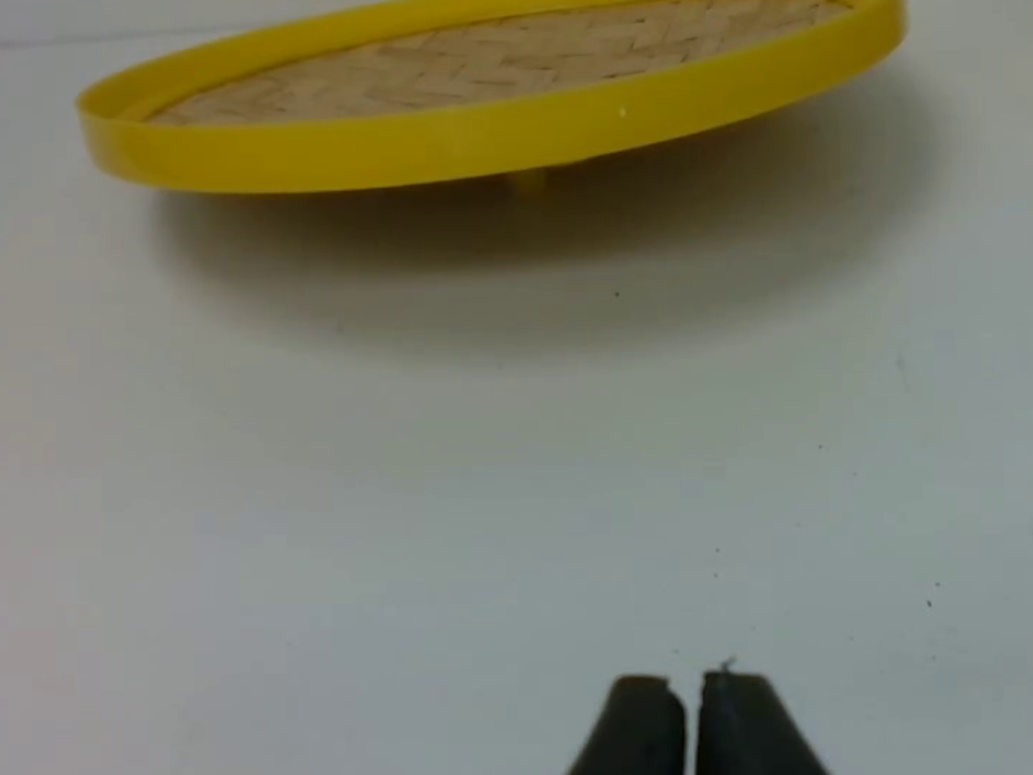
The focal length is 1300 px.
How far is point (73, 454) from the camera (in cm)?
34.4
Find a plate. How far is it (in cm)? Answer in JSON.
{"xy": [653, 38], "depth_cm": 47.2}
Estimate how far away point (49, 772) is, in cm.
27.0
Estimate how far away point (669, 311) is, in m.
0.382
